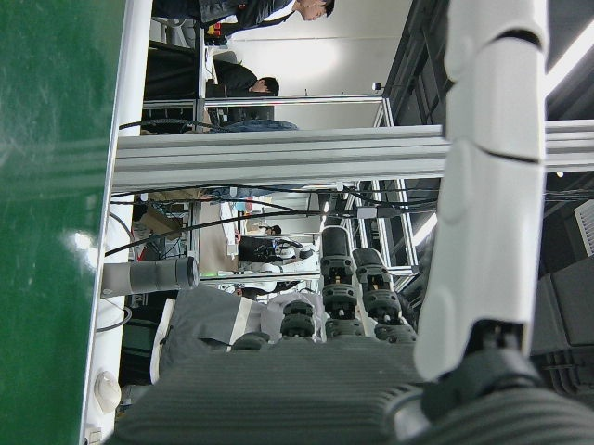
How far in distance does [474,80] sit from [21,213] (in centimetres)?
20.4

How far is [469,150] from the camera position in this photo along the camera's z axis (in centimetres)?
6.8

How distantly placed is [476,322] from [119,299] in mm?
1114

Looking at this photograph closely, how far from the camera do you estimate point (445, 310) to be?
0.067 meters

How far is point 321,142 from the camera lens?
51.0 centimetres

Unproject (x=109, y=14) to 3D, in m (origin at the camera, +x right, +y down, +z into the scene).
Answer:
(-0.150, -0.169, 0.341)

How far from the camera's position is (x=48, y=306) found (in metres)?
0.223

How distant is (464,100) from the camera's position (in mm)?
78

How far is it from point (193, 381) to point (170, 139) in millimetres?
457

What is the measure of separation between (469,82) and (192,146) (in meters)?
0.453

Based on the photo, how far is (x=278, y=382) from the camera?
0.083 m

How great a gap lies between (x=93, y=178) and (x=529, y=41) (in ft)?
0.928

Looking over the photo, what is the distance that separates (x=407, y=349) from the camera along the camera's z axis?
0.311 feet

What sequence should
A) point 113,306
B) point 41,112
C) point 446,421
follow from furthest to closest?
1. point 113,306
2. point 41,112
3. point 446,421

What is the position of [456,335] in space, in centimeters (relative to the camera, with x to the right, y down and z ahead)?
(2.4, 1.7, 6.5)

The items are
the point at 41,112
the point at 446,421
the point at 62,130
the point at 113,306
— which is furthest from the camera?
the point at 113,306

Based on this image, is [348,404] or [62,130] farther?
[62,130]

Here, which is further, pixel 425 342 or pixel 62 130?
pixel 62 130

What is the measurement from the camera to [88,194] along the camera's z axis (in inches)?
11.22

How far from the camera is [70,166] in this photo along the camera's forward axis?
0.257 meters

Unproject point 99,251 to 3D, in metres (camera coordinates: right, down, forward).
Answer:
(-0.140, 0.018, 0.304)

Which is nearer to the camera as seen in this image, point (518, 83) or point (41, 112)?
point (518, 83)
